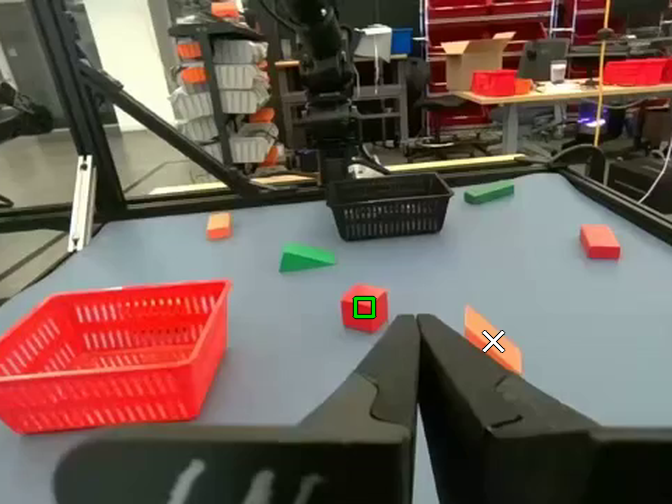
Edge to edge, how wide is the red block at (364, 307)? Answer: roughly 4.0 cm
